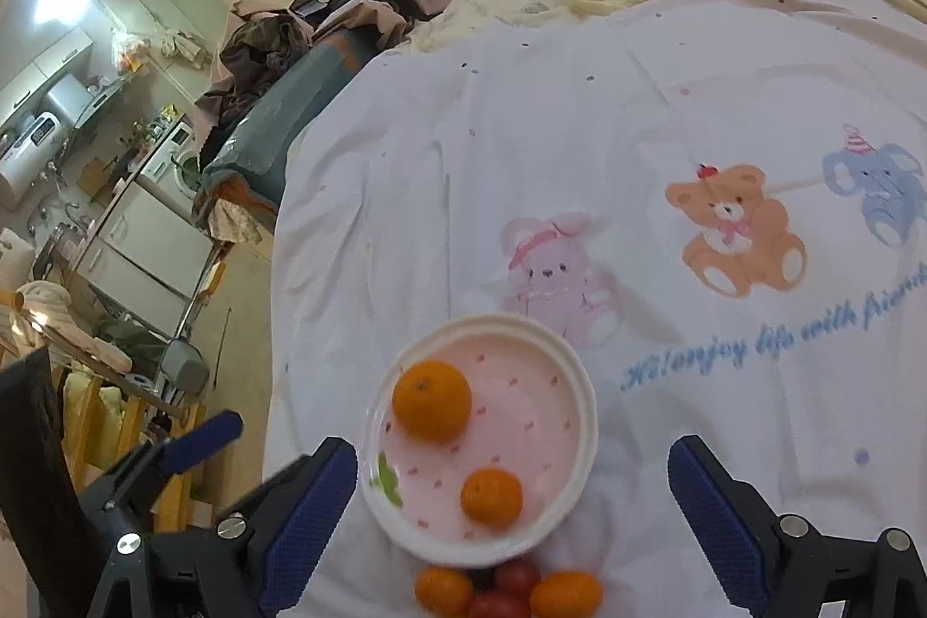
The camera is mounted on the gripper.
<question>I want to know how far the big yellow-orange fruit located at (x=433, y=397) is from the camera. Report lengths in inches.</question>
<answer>approx. 11.7 in</answer>
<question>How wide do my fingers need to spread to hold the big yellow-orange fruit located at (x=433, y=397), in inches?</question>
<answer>approx. 2.4 in</answer>
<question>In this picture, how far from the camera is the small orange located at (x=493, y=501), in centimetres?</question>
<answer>approx. 25.6 cm</answer>
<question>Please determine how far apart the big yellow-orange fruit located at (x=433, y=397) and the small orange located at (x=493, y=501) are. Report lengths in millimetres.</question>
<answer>approx. 87 mm</answer>
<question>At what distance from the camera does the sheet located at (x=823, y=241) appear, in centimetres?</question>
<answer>approx. 25.4 cm</answer>
